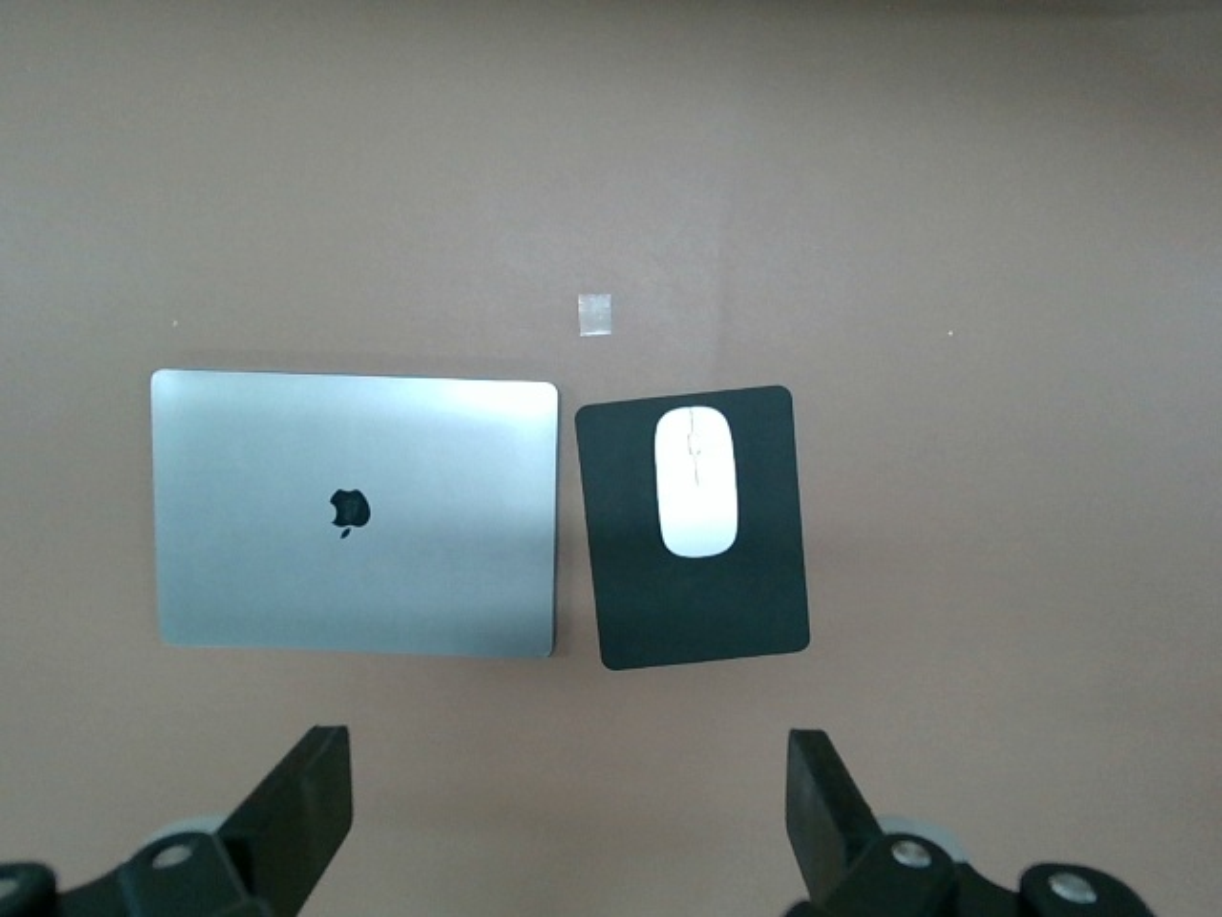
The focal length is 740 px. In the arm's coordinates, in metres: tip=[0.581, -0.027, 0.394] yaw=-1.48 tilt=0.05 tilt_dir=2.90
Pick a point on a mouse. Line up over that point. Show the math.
Mouse: at (694, 444)
Spot straight below the gripper: (611, 480)
Offset right in the picture ≈ 0.063 m
Offset up in the picture ≈ 0.026 m
Picture right, in the arm's axes = (cos(yaw), sin(yaw)) = (cos(-1.48), sin(-1.48)) = (0.091, -0.996)
Picture up, in the arm's axes = (-sin(yaw), cos(yaw)) = (0.996, 0.091)
Move = offset right · picture right + offset up · picture up = 0.063 · (0.091, -0.996) + 0.026 · (0.996, 0.091) = (0.032, -0.060) m
Target = tip + move = (0.581, -0.027) + (0.032, -0.060) = (0.613, -0.087) m
Distance to move = √(0.032² + (-0.060)²) = 0.068 m
Lined up to begin with (within 0.02 m)? 0.068 ≥ 0.02, so no
